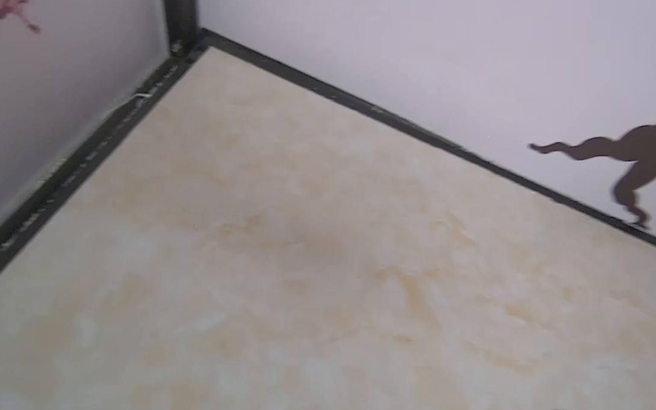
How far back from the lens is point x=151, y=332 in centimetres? about 31.3 centimeters
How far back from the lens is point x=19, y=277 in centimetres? about 31.6 centimeters
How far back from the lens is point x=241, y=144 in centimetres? about 43.0 centimeters
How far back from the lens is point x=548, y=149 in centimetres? about 48.9 centimeters
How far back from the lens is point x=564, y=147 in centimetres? about 48.2 centimeters
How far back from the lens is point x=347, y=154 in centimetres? about 45.4 centimeters
